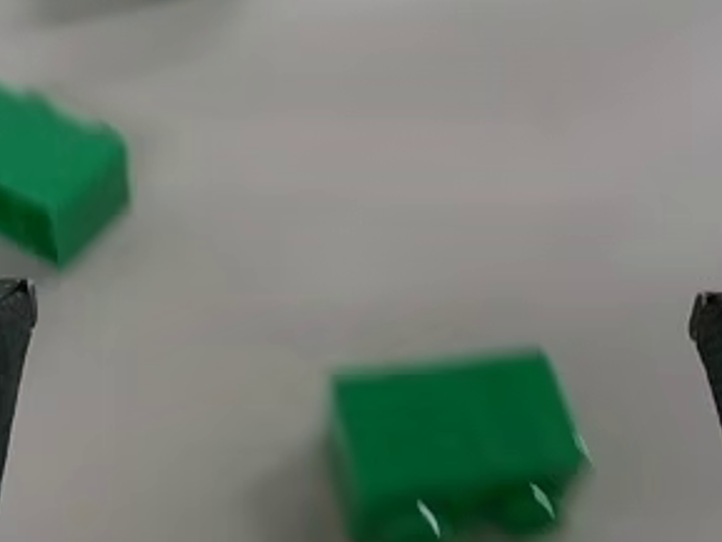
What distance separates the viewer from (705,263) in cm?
17.3

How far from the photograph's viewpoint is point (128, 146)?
0.599 feet

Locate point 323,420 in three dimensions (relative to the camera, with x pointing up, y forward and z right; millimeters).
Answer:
(-22, 145, -6)

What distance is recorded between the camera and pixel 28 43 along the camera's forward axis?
0.651 feet

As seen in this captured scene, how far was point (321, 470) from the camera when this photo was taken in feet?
0.46

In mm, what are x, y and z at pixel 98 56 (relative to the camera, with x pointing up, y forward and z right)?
(44, 199, -54)

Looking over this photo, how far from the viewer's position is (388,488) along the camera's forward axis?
0.407 ft

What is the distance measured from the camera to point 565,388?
0.499 feet

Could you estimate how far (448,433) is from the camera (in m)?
0.13

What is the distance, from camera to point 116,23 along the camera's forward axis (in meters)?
0.21

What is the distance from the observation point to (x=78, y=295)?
0.16m
